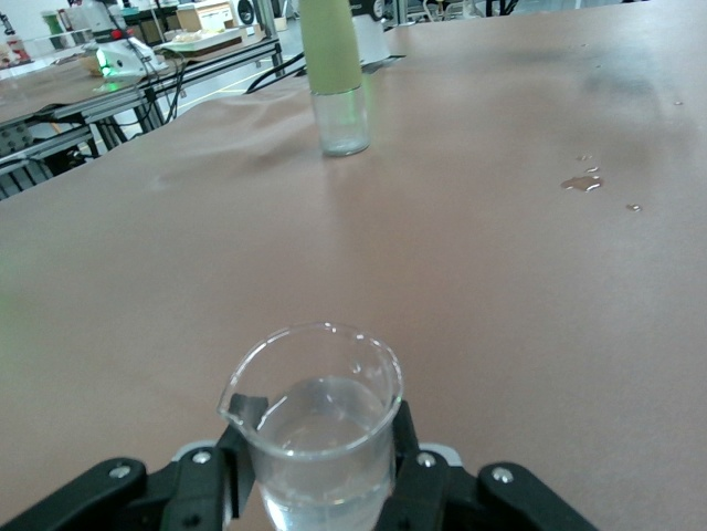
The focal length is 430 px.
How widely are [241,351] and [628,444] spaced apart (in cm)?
23.9

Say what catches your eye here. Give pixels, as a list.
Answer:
- beaker (319,425)

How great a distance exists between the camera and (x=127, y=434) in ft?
0.849

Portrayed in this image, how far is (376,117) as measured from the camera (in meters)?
0.708

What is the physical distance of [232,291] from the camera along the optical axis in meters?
0.366

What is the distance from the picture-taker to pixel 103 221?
519 millimetres

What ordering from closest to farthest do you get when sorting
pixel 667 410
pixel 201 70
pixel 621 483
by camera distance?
pixel 621 483 < pixel 667 410 < pixel 201 70

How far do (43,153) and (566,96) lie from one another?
1.399 meters

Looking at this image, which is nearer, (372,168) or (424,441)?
(424,441)

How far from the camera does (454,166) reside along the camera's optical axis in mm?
511

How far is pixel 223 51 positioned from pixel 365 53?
101.8 cm

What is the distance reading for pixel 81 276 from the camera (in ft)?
1.386

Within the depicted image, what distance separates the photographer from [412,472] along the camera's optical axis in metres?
0.110

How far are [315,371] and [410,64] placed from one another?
992mm

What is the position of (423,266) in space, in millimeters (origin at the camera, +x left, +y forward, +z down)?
(-56, 357, -1)

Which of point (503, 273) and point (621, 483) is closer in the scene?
point (621, 483)

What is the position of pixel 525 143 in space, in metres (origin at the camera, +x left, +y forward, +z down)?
(-0.214, 0.540, -0.157)

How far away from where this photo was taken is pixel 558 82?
0.737 meters
